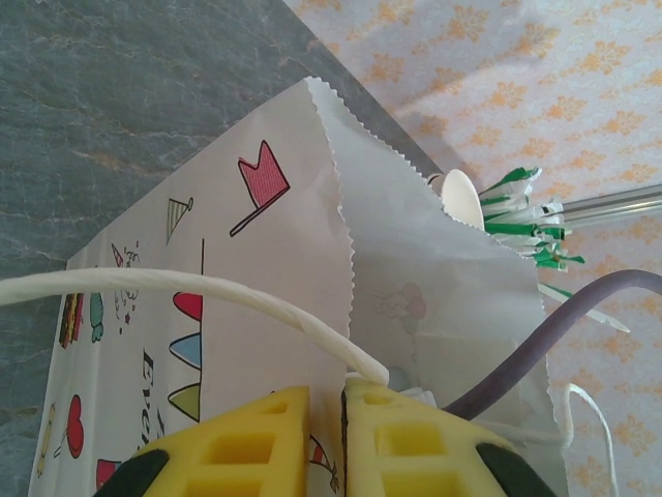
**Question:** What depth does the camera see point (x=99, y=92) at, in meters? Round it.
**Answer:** 0.32 m

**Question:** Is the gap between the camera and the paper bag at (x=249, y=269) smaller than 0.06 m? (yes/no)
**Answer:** no

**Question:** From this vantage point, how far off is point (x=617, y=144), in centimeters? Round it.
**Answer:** 67 cm

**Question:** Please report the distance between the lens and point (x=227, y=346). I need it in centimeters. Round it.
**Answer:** 13 cm

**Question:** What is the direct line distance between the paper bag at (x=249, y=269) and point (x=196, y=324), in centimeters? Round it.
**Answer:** 3 cm

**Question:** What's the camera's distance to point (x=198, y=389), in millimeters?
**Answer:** 135 mm

